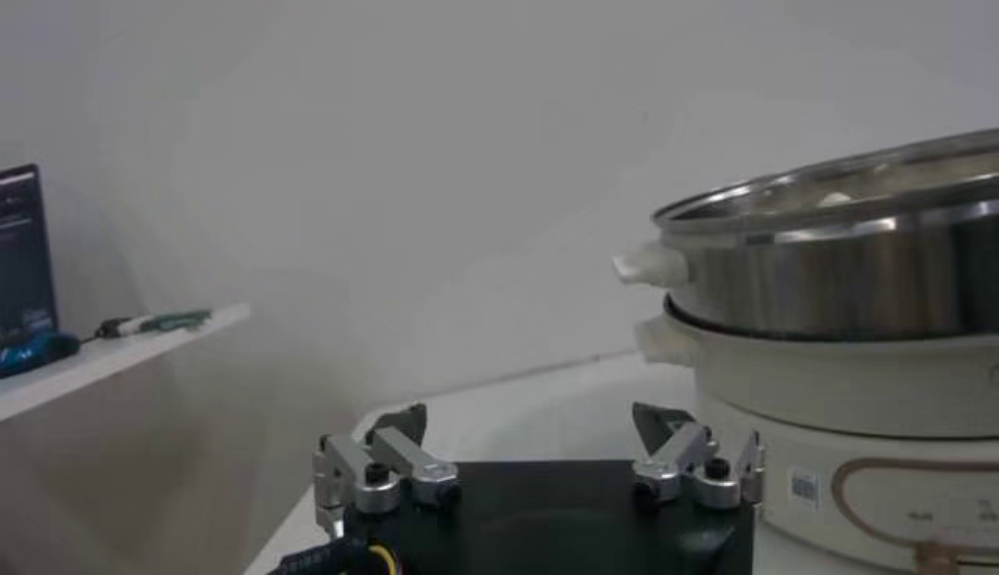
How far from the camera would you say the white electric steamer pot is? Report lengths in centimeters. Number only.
26.5
